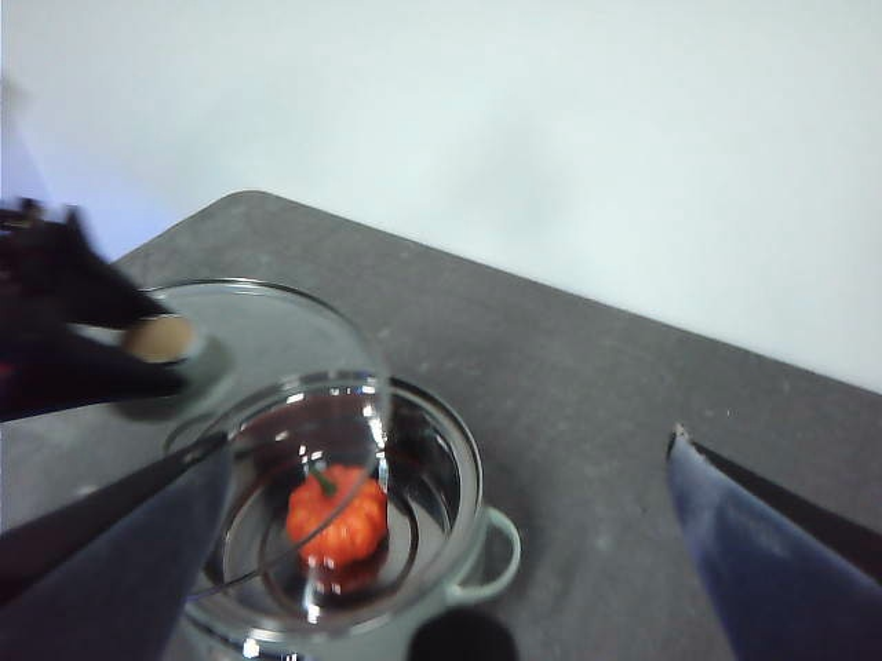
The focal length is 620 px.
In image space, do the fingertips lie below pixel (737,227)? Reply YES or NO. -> YES.
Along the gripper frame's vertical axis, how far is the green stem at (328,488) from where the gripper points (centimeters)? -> You'd move 21.8 centimeters down.
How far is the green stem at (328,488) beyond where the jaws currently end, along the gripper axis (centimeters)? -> That'd be 29.1 centimeters.
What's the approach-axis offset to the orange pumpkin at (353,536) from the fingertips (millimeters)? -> 272 millimeters or so.
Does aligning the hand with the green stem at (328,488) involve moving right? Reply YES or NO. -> NO
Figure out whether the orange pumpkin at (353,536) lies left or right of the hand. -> That's left.
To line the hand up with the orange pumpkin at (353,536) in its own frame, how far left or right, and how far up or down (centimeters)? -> It's 7.5 centimeters left and 24.9 centimeters down.
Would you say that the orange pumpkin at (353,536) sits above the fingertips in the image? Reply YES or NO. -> NO.
